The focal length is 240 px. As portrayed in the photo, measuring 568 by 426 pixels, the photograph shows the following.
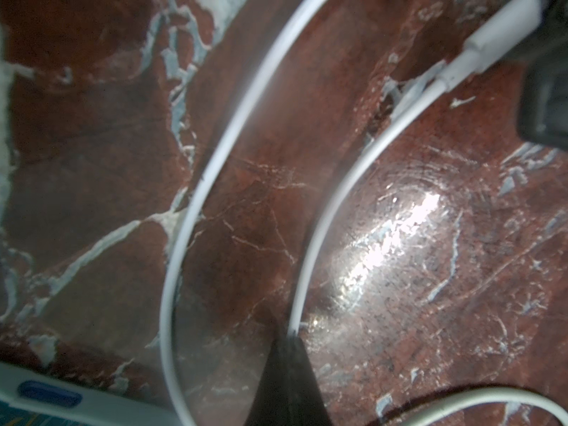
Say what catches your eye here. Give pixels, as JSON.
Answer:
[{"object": "white charging cable", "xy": [321, 228]}]

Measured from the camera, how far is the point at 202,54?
77 mm

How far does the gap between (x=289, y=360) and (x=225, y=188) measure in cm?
5.9

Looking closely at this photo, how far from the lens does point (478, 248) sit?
9.5 centimetres

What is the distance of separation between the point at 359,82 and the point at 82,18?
0.291ft

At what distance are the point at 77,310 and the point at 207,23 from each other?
108 mm

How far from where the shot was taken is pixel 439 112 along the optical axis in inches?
3.29

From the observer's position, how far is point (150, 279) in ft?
0.299

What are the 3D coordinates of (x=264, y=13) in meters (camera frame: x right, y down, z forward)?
(-0.006, -0.059, 0.075)

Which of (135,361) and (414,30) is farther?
(135,361)

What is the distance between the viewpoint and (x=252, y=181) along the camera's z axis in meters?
0.086

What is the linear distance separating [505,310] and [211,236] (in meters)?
0.126

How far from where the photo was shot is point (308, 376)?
72 mm

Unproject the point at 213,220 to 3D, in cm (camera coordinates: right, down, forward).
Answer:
(-2.6, 0.3, 8.8)

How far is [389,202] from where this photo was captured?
8.9cm

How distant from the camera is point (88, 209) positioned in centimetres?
8.5

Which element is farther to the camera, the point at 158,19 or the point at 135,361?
the point at 135,361
